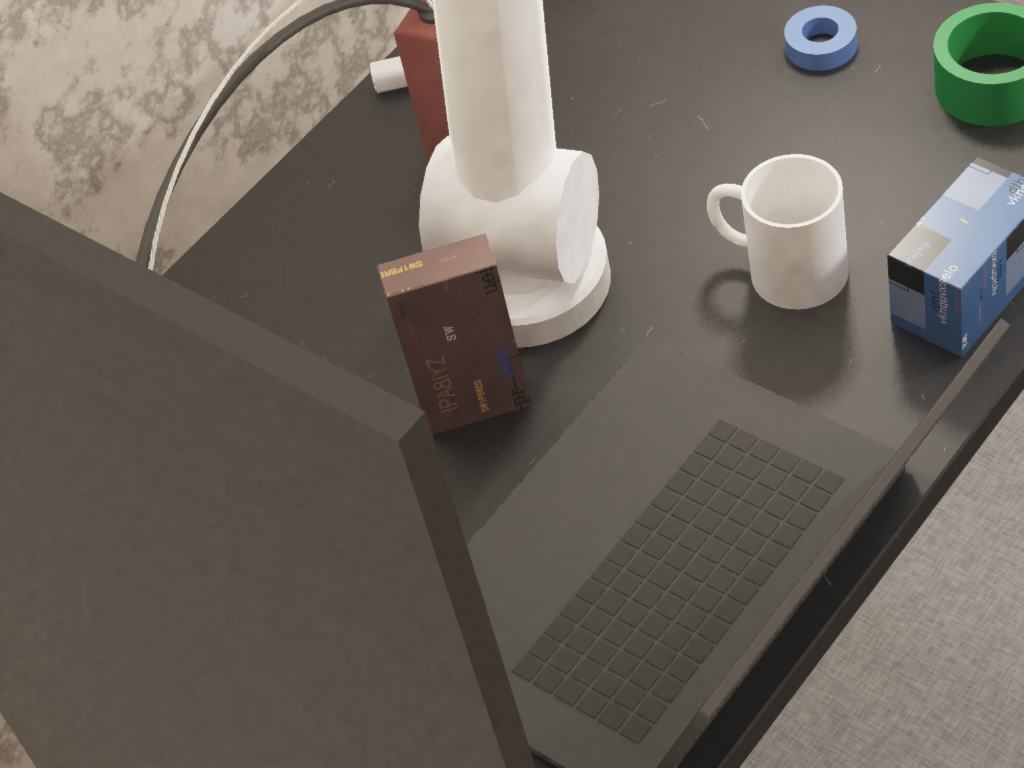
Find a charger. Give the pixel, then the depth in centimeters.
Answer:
(388, 75), 202.0 centimeters

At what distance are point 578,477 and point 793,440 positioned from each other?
0.164 m

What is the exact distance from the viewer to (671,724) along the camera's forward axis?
156.0cm

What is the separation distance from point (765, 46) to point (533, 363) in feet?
1.301

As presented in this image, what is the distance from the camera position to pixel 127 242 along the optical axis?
224.9 cm

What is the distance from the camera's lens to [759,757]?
2.567 meters

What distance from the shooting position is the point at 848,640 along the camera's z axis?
8.680 feet

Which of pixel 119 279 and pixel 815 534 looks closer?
pixel 119 279

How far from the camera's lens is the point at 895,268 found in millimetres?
1715

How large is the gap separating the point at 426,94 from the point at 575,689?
56.8cm

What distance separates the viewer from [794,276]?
1.765 m

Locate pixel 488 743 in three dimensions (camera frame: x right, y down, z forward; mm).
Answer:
(-13, 198, 1244)

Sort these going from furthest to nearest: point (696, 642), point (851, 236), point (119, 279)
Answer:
point (851, 236), point (696, 642), point (119, 279)

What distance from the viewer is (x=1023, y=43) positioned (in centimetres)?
191.5

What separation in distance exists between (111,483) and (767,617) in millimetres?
504

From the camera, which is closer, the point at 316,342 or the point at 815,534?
the point at 815,534

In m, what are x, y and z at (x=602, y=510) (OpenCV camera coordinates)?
(0.067, 0.094, 1.686)

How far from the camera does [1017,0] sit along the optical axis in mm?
3284
